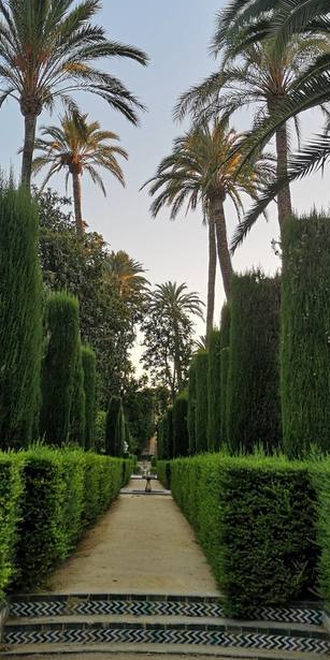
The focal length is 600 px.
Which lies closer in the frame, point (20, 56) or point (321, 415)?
point (321, 415)

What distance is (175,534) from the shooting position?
427 inches

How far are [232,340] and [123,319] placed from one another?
1204 cm

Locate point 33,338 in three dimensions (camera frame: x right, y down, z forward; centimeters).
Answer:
(-146, 9, 667)

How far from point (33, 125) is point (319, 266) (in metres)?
8.88

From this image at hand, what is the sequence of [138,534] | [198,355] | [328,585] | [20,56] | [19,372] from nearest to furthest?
[328,585] < [19,372] < [138,534] < [20,56] < [198,355]

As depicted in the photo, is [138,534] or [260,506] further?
[138,534]

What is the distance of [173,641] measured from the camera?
537cm

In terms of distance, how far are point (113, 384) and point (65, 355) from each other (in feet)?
42.5

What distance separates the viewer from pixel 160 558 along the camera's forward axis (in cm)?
824

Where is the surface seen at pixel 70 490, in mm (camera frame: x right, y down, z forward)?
(-1121, 1894, 7240)

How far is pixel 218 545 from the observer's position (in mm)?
5902

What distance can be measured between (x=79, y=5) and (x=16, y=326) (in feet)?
33.5

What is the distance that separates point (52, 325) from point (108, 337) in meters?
10.6

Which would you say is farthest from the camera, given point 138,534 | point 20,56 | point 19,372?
point 20,56

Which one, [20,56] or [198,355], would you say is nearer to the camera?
[20,56]

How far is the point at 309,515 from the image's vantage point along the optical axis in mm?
5688

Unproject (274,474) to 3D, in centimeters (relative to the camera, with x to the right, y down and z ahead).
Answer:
(101, 134, 570)

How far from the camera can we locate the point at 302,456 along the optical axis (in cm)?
695

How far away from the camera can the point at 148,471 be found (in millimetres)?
38258

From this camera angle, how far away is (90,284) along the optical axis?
20435 millimetres

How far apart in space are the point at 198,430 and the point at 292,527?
419 inches

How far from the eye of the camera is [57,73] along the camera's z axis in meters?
13.8
